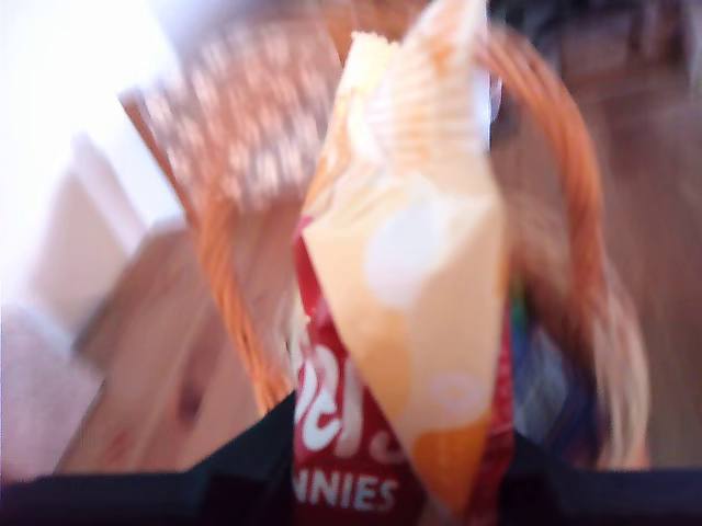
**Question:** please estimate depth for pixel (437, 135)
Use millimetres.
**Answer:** 73 millimetres

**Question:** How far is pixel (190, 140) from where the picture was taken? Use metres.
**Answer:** 0.657 metres

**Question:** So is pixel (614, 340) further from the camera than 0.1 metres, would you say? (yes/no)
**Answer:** yes

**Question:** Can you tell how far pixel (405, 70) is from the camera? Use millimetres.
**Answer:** 79 millimetres

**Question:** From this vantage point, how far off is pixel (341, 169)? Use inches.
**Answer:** 3.0 inches

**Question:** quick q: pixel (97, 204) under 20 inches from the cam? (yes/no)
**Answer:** no

